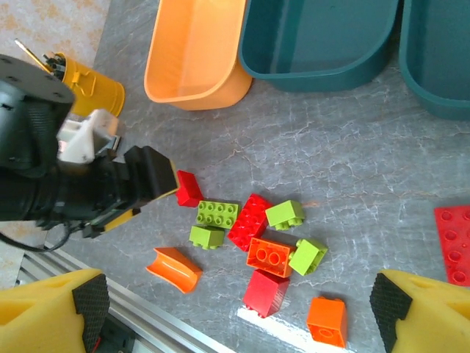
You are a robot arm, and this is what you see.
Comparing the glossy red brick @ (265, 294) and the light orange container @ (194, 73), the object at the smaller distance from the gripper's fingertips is the glossy red brick.
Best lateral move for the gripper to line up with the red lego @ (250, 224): right.
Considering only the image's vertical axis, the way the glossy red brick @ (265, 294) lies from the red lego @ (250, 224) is down.
